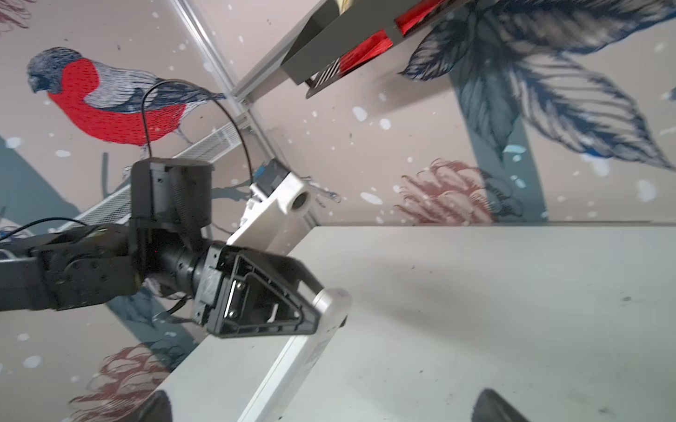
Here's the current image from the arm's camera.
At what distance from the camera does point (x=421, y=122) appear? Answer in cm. Roughly 58.3 centimetres.
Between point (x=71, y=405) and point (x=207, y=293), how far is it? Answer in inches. Somewhere around 26.9 inches.
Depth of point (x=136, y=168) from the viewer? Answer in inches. The camera is 11.1 inches from point (x=136, y=168).
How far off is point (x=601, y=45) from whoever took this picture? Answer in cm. I'd say 37.8 centimetres.
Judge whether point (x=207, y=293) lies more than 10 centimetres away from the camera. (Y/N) Y
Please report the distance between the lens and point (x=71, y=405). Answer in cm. That's 62.4 centimetres.
